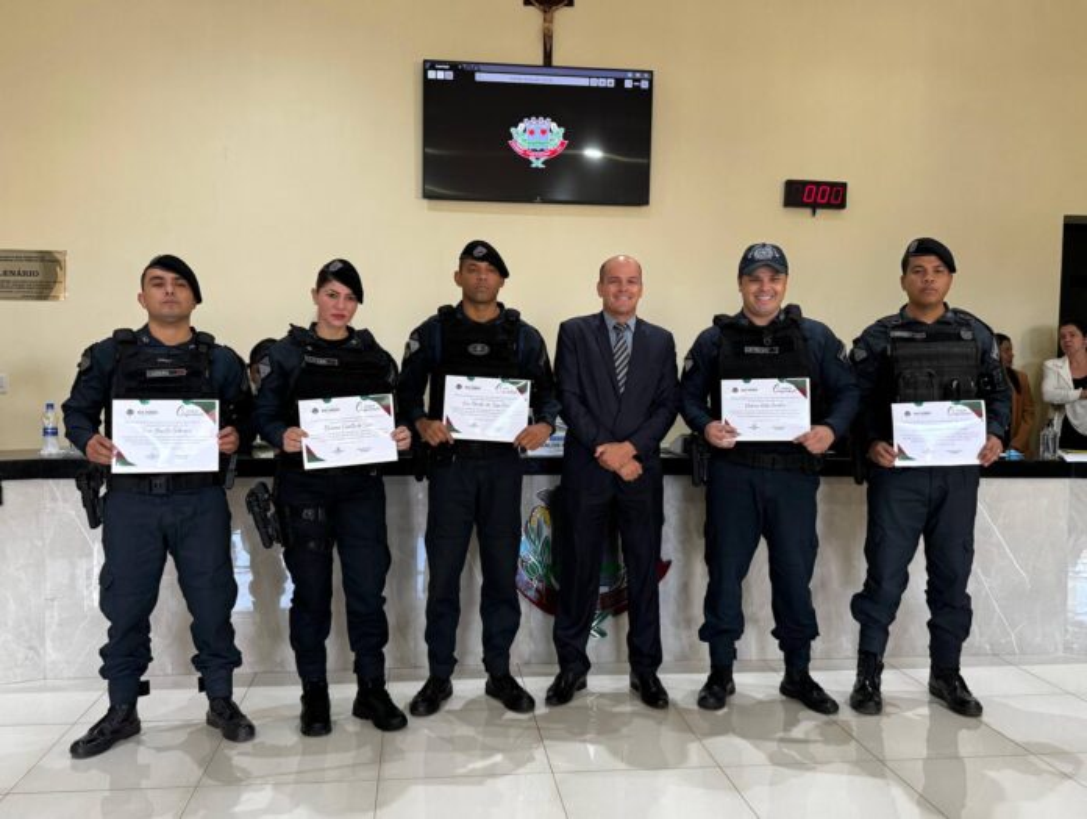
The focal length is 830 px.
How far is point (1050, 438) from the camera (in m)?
4.551
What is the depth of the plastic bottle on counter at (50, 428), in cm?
362.1
